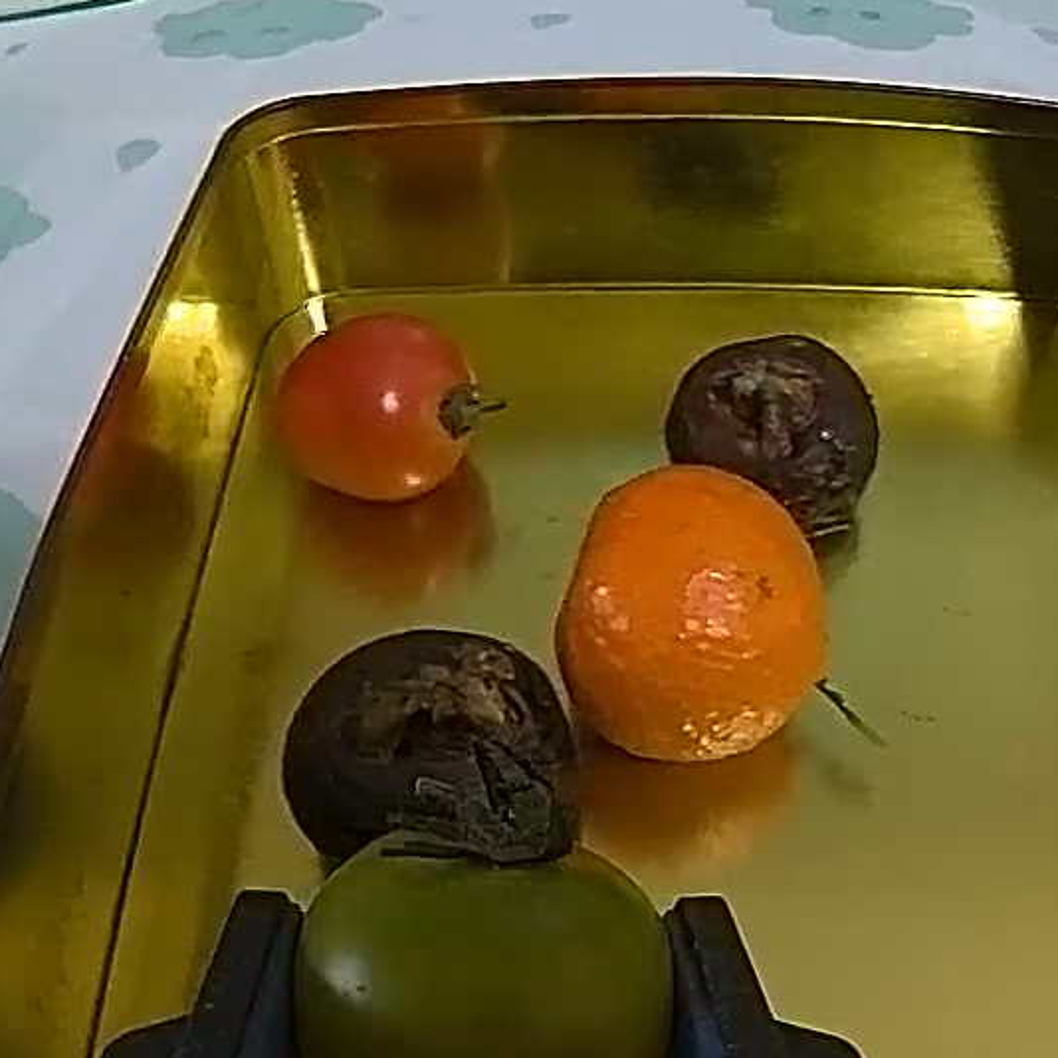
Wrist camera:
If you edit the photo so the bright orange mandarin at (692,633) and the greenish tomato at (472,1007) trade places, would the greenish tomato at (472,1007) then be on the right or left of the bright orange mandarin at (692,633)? right
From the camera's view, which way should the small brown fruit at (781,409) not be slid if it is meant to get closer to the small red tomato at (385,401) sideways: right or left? right
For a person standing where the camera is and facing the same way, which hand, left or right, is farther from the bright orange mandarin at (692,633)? left
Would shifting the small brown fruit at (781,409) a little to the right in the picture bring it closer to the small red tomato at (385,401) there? no
